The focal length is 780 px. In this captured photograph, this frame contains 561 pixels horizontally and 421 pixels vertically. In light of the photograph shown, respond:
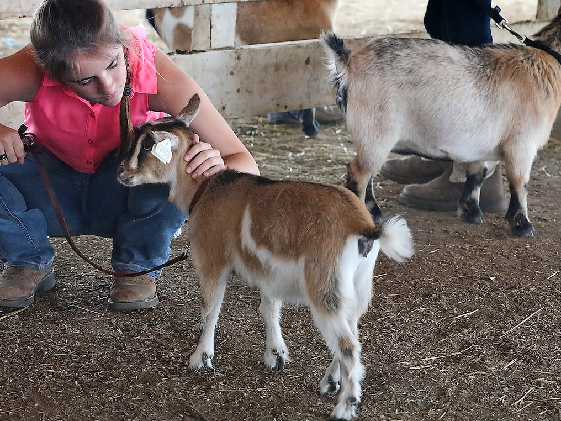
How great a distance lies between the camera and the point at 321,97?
4.86 meters

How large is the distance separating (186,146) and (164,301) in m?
0.78

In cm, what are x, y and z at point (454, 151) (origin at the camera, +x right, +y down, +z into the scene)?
(85, -29, 383)

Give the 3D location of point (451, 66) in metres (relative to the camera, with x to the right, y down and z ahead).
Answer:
(0.82, -0.69, 3.76)

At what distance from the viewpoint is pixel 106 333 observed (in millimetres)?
2847

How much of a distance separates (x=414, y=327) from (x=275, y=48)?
7.35ft

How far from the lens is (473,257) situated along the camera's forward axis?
3646 mm

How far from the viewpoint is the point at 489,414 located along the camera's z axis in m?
2.35

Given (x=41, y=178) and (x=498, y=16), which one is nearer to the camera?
(x=41, y=178)

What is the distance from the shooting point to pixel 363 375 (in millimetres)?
2296

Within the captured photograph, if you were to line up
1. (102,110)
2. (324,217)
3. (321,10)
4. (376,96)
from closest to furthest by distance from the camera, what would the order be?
(324,217) < (102,110) < (376,96) < (321,10)

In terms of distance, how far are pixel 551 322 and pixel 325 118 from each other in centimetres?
352

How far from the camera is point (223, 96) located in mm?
4520

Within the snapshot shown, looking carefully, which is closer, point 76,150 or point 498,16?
point 76,150

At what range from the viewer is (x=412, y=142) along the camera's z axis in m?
3.85

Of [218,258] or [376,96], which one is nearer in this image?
[218,258]

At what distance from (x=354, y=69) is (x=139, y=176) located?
152 cm

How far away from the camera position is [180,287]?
3.30 meters

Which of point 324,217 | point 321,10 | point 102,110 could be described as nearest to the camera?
point 324,217

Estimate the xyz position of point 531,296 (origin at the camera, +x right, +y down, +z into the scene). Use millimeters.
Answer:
(1033, 354, 3222)

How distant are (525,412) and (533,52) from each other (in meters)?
2.19

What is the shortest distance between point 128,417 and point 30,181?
1.20m

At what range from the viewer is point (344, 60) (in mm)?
3783
